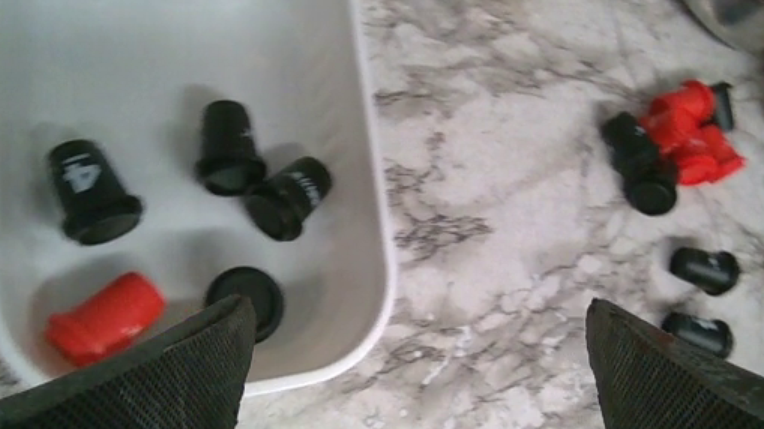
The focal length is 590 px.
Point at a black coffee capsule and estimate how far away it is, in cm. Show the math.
Position in the image: (102, 213)
Opposite edges: (52, 151), (118, 236)
Apparent span = sqrt((118 - 52)**2 + (236 - 151)**2) = 108 px
Actual span ~ 4.7 cm
Depth = focal length * actual span / apparent span = 590 * 4.7 / 108 = 25.7 cm
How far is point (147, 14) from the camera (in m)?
0.315
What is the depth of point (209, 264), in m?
0.301
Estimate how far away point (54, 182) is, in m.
0.259
